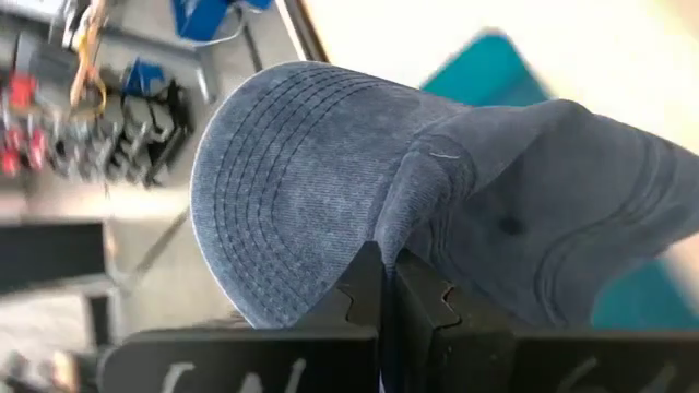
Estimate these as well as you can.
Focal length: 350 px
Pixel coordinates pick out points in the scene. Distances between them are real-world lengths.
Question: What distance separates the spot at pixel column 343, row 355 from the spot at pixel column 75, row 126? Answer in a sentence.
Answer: A straight line from the spot at pixel column 343, row 355 to the spot at pixel column 75, row 126 would be 305.8cm long.

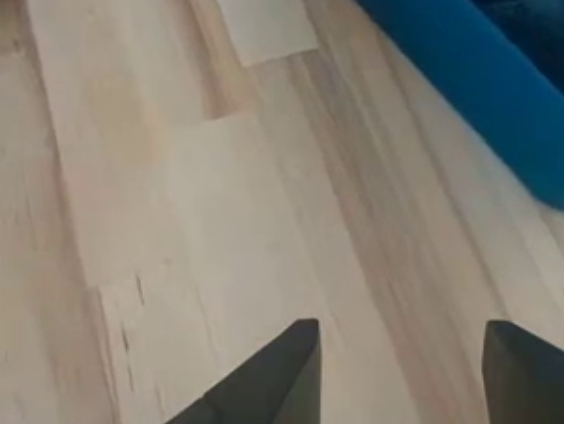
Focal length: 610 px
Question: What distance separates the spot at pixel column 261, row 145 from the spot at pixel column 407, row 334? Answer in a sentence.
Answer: A straight line from the spot at pixel column 261, row 145 to the spot at pixel column 407, row 334 would be 11.2cm long.

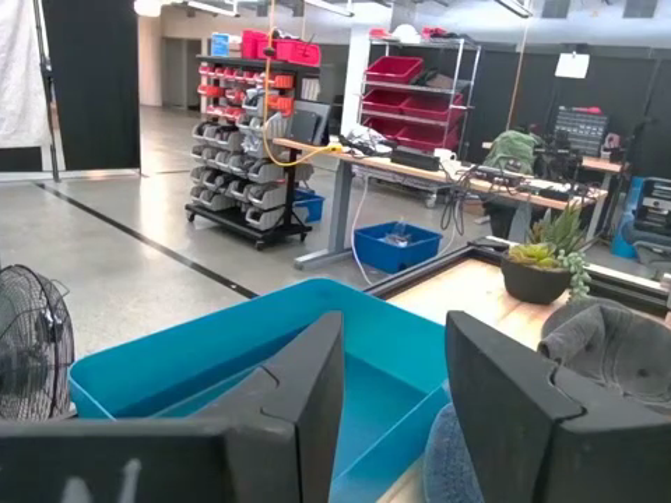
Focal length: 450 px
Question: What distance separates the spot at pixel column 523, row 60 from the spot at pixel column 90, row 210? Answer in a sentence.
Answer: A straight line from the spot at pixel column 523, row 60 to the spot at pixel column 90, row 210 would be 402.4cm long.

